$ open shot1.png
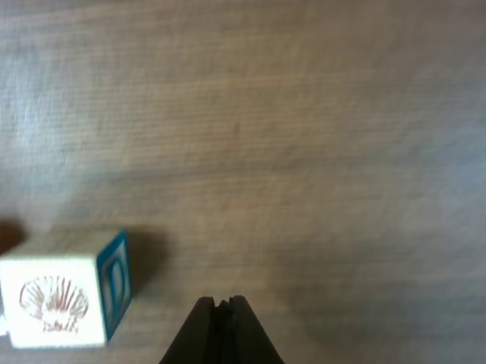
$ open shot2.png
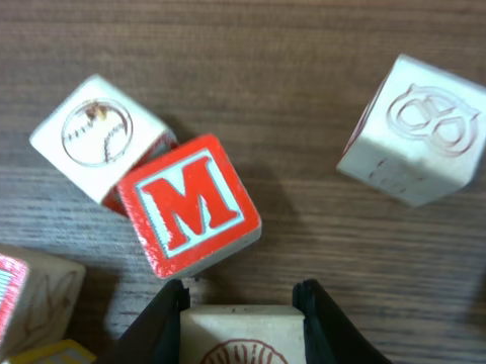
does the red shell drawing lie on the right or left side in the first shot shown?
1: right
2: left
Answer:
2
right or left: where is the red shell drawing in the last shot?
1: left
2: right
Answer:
2
